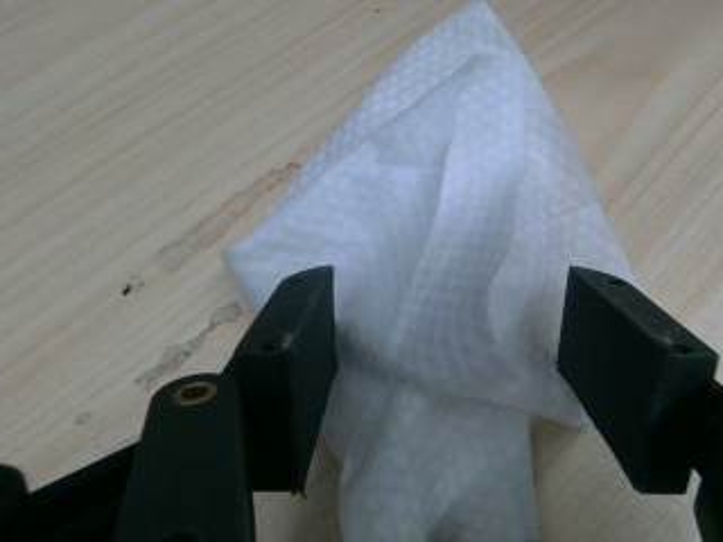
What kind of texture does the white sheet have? Small embossed bumps
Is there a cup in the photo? No, there isn't.
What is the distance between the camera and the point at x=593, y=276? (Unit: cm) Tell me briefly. 8.1 cm or so.
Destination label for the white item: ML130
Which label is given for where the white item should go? The white item should go to ML130.
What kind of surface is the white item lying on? A light wood-grain surface
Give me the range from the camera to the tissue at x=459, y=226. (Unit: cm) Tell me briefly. Estimated at 9.0 cm.
